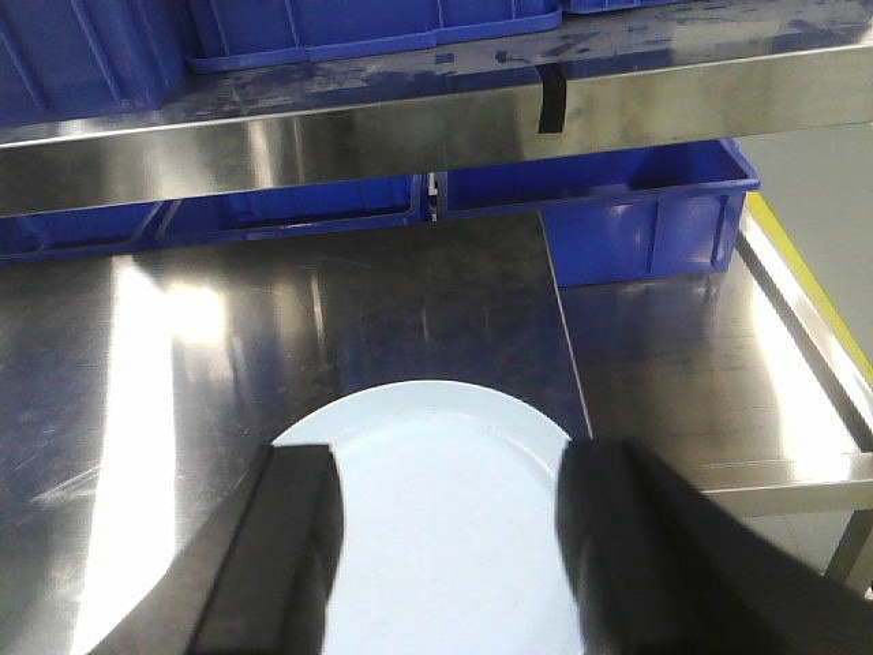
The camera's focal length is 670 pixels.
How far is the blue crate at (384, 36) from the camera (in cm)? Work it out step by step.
Real size ≈ 27.9 cm
Endpoints: (199, 36), (498, 36)
Apparent size = 498 - 199 = 299 px
Depth = focal length × real size / apparent size = 670 × 27.9 / 299 = 62.5 cm
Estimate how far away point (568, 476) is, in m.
0.10
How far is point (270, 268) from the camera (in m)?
0.52
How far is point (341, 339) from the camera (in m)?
0.45
